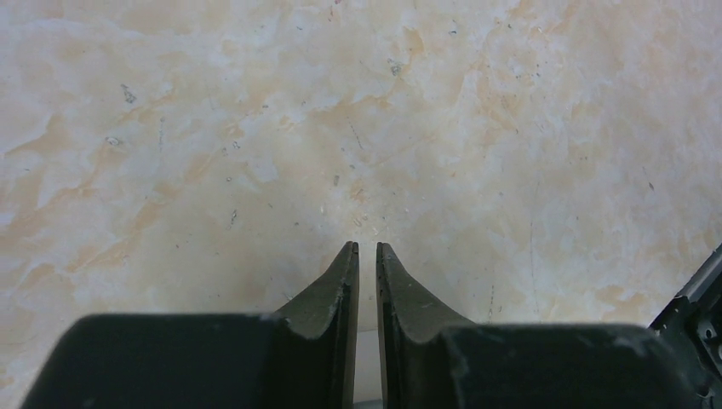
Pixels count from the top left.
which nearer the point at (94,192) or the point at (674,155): the point at (94,192)
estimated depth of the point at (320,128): 21.8 cm
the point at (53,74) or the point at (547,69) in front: the point at (53,74)
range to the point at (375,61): 23.7 cm
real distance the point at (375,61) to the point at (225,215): 13.3 cm
